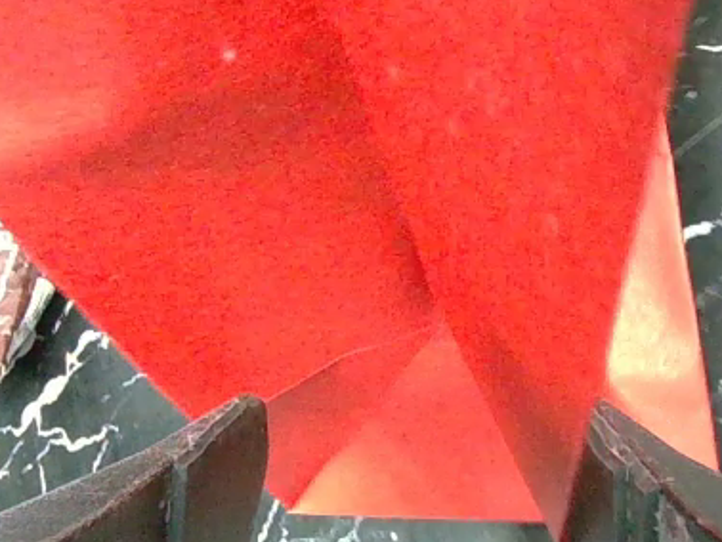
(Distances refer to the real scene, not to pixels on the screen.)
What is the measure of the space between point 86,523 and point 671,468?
0.07 metres

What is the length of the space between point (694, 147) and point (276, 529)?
169 mm

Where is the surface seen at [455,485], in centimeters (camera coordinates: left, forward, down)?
(-2.5, 19.6, 5.7)

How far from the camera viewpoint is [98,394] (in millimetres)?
308

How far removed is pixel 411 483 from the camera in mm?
200

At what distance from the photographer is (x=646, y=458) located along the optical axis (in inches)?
3.91

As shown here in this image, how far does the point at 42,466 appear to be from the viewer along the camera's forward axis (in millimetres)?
315

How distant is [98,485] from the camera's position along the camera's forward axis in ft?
0.32

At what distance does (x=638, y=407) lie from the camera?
168 millimetres

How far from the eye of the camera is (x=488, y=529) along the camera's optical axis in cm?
19.6

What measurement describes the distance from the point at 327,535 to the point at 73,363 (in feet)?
0.49

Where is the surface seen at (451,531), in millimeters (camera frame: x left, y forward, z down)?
(-25, 202, 72)

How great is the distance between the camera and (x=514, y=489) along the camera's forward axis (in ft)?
0.62

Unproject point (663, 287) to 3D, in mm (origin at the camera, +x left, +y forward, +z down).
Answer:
(-73, 174, 4)

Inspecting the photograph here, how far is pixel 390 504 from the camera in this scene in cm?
20.2
